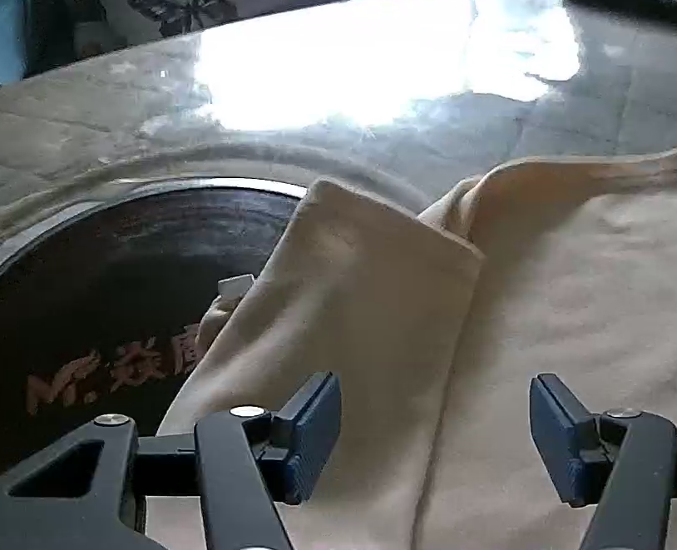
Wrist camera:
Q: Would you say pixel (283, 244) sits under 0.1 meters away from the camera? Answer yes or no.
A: No
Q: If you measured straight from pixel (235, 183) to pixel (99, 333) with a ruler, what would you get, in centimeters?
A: 11.0 centimeters
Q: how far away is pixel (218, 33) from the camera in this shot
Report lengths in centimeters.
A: 47.5 centimeters
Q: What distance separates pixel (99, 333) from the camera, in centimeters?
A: 25.4 centimeters
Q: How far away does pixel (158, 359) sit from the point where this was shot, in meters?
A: 0.240 meters
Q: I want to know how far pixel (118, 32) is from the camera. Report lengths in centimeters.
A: 125.0 centimeters
